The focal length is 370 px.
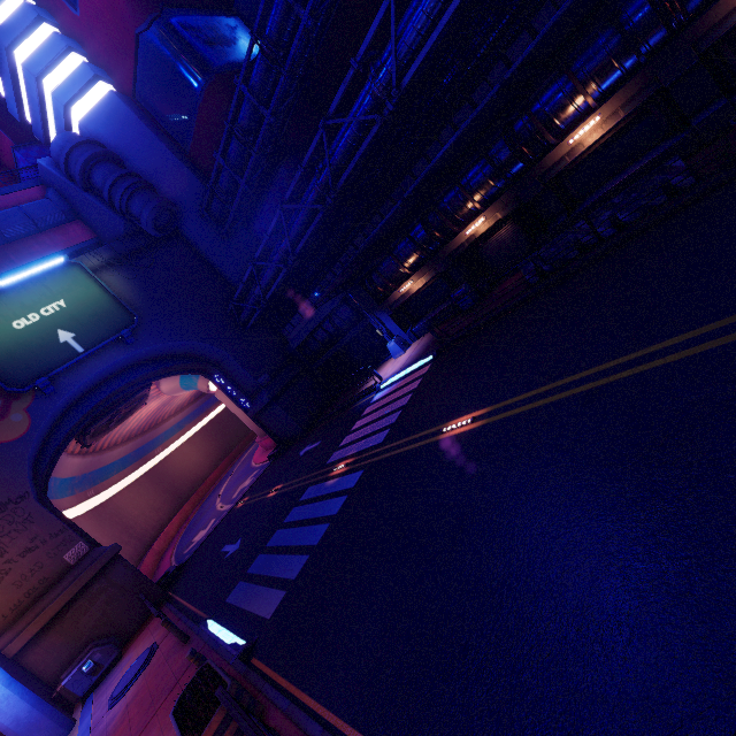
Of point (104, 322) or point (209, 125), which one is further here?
point (209, 125)

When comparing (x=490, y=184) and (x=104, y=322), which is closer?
(x=490, y=184)

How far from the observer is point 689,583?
3.59m

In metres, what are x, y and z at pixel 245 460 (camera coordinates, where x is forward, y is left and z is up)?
(47.31, 15.75, -11.90)

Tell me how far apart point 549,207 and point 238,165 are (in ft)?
63.6

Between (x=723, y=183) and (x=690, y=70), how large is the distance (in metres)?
4.89

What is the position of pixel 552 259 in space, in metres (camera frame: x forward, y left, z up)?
(13.09, -6.56, 3.86)

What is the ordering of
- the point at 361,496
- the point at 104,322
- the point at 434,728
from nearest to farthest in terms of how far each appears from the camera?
the point at 434,728 < the point at 361,496 < the point at 104,322

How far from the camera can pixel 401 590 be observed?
21.6 feet

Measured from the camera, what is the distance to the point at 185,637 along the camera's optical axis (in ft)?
39.6

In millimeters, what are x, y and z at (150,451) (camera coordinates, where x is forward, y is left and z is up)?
(48562, 28758, -11002)

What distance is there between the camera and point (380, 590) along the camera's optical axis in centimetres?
704

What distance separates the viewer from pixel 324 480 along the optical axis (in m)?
15.2

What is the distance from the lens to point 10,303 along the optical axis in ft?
67.8

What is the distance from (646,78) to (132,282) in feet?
94.0

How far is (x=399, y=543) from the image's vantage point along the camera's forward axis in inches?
305

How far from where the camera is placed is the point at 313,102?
28.5 m

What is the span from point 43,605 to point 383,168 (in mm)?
25904

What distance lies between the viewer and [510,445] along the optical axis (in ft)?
24.6

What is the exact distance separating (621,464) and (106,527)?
40.0m

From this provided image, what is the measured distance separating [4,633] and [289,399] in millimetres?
18097

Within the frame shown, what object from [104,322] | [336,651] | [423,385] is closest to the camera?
[336,651]

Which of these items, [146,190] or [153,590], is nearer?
[153,590]
